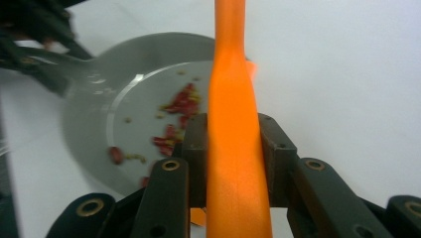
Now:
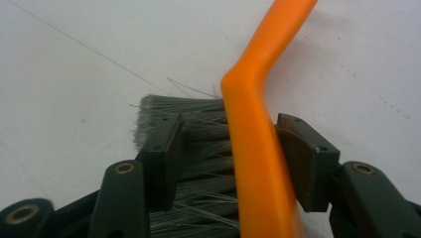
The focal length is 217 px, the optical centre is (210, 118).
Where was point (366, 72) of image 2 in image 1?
out of view
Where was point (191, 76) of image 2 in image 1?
out of view
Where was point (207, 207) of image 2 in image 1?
out of view
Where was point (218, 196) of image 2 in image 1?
out of view
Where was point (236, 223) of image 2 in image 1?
out of view
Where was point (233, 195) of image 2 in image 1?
out of view
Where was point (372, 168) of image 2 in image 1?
on the gripper
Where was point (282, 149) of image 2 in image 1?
on the gripper
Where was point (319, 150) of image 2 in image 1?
on the gripper
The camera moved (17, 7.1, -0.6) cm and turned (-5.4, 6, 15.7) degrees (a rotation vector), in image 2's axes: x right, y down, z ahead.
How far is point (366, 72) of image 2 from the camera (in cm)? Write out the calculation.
Match in image 1: out of view, so can't triangulate
Estimated depth ≈ 12.9 cm
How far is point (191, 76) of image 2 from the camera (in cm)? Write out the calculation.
Match in image 1: out of view, so can't triangulate
Estimated depth ≈ 15.0 cm
